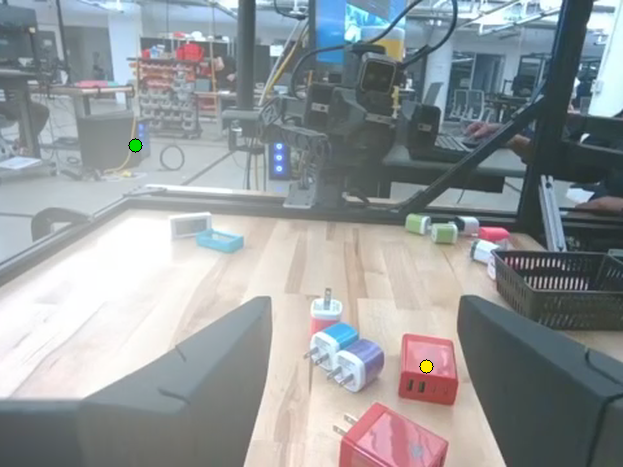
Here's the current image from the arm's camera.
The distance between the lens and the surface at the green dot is 3.63 meters.
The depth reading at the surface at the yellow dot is 0.33 meters.
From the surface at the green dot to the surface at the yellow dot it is 3.76 meters.
